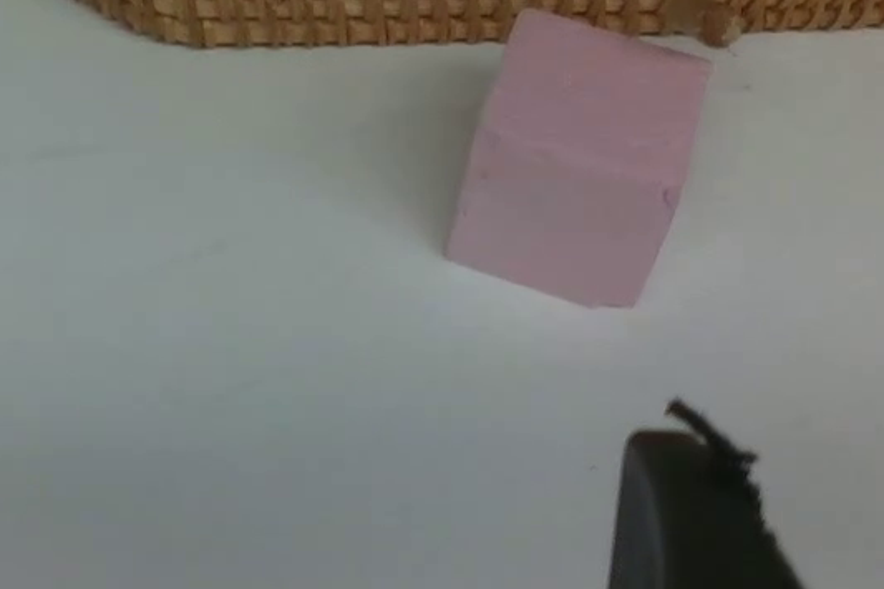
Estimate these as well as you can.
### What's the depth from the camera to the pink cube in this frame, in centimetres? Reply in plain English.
Close to 25.1 cm.

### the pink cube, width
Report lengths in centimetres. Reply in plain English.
It's about 3.4 cm across.

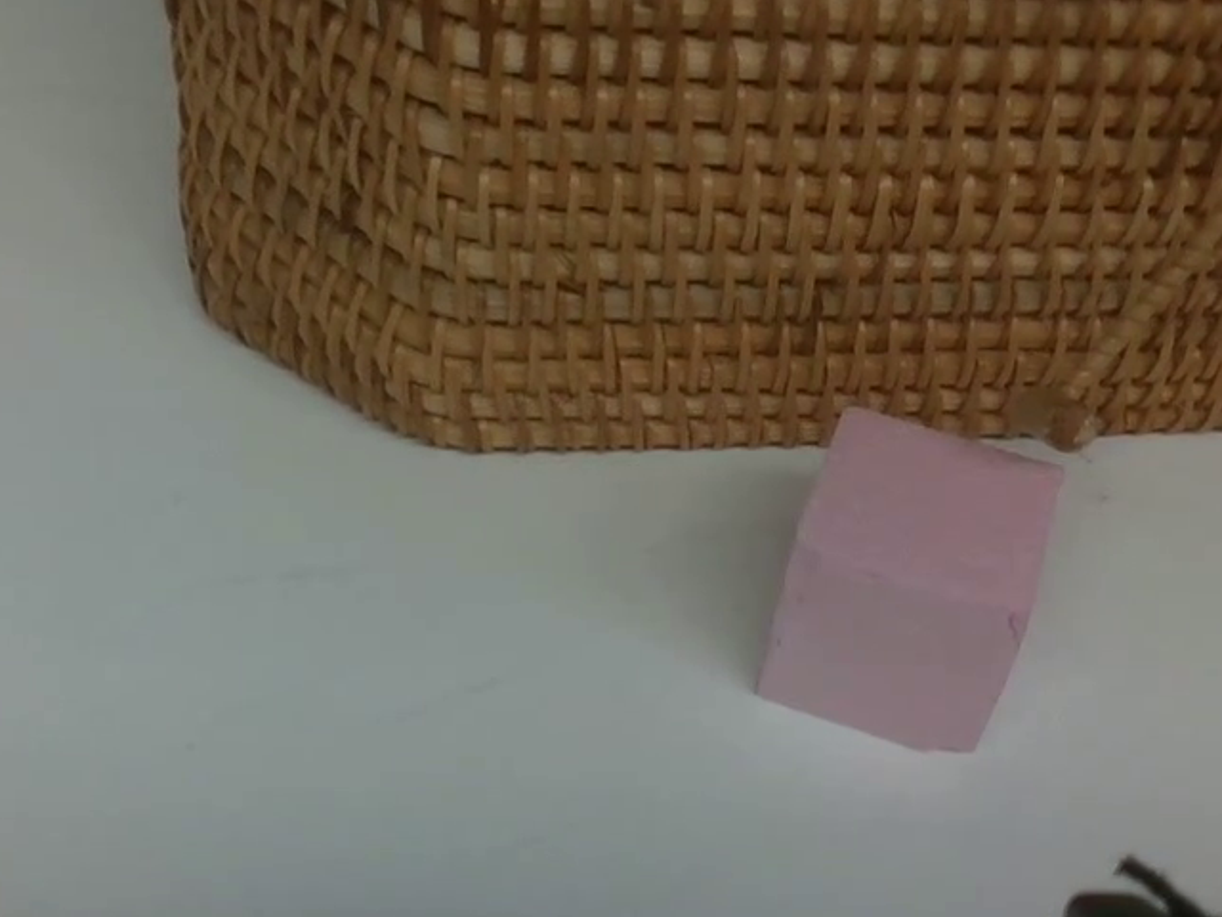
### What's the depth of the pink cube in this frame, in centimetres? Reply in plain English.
Close to 24.9 cm.

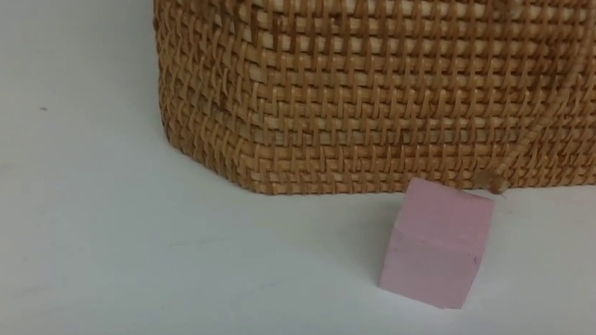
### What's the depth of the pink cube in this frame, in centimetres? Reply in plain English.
Close to 25.2 cm.

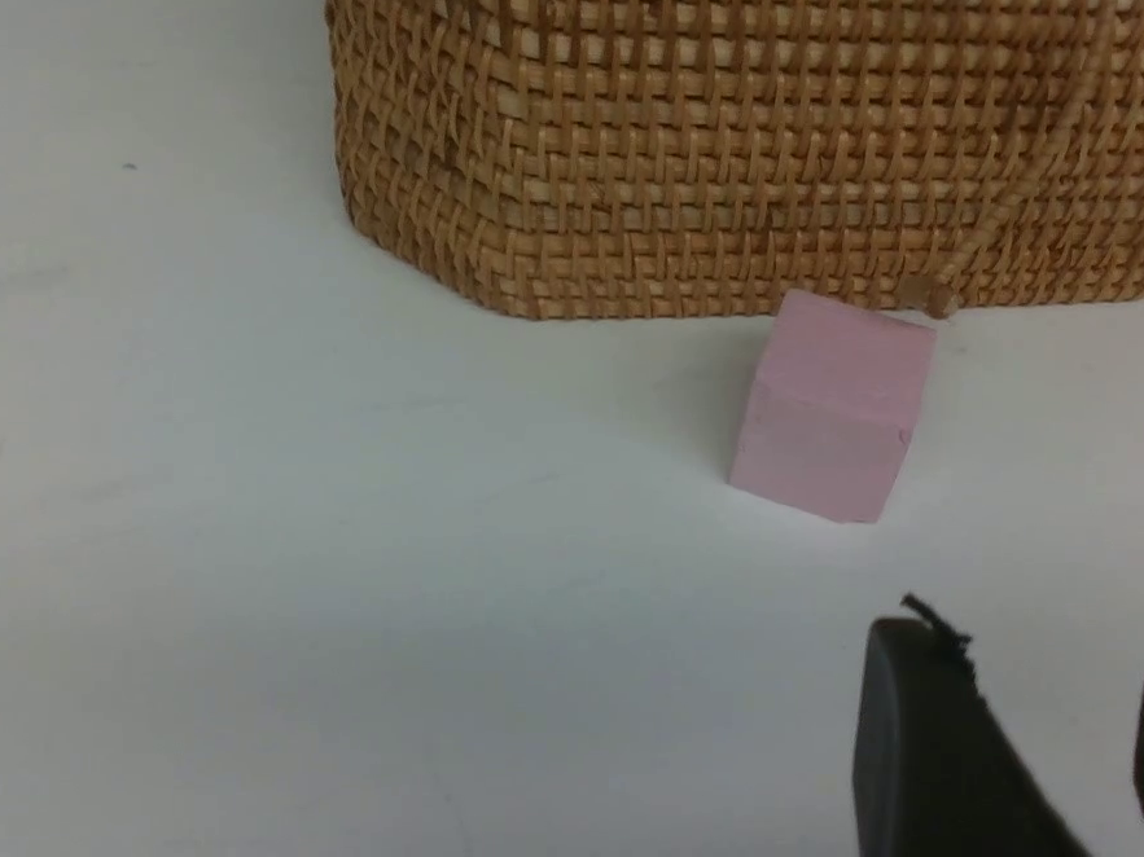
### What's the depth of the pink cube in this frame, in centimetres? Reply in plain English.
Close to 25.2 cm.

